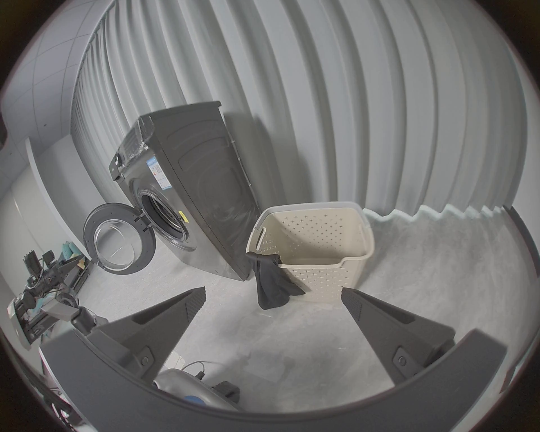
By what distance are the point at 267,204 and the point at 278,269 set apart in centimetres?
68.8

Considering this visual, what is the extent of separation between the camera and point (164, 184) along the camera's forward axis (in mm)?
409

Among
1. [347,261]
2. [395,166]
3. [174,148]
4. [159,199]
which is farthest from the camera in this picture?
[395,166]

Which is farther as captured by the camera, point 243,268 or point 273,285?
point 243,268

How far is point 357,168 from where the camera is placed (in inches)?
26.62

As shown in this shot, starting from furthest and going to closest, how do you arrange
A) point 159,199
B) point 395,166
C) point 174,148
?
point 395,166 → point 159,199 → point 174,148

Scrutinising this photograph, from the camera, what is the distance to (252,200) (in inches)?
32.82

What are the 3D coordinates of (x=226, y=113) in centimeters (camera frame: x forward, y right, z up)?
(68.1, -24.1, 56.0)

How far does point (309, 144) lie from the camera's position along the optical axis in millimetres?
722

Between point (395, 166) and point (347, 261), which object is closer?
point (347, 261)

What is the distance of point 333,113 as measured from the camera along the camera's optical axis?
58.4 centimetres

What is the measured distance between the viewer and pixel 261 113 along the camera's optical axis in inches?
26.19

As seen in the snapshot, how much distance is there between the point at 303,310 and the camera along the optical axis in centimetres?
56.3

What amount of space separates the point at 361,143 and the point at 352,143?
4.9 centimetres

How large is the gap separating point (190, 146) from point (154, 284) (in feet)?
3.621

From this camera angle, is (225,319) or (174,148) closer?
(174,148)

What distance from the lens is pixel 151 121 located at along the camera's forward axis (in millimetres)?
301

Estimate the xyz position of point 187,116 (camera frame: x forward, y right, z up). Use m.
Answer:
(0.419, -0.300, 0.356)

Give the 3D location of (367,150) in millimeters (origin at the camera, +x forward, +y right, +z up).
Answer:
(629, 491, 331)

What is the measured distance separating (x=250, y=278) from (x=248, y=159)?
0.696 metres

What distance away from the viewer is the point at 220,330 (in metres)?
0.566

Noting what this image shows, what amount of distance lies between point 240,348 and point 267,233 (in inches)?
20.81

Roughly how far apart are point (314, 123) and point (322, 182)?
330 mm
